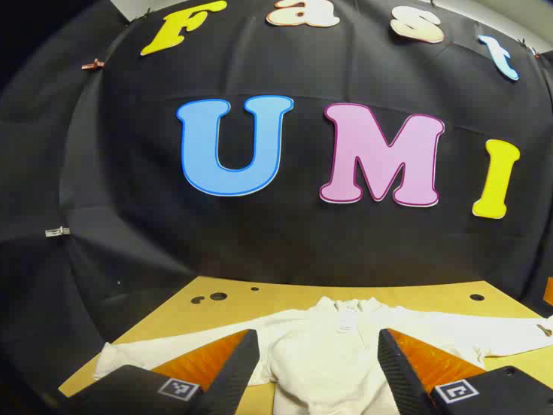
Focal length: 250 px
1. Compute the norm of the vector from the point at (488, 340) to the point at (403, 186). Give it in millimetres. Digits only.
513
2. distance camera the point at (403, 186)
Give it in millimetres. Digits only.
589
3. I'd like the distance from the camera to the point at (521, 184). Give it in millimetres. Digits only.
491
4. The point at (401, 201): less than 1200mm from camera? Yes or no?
yes
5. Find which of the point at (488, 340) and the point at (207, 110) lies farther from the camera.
point at (207, 110)
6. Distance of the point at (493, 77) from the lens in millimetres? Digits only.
436
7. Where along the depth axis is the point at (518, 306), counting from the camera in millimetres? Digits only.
395
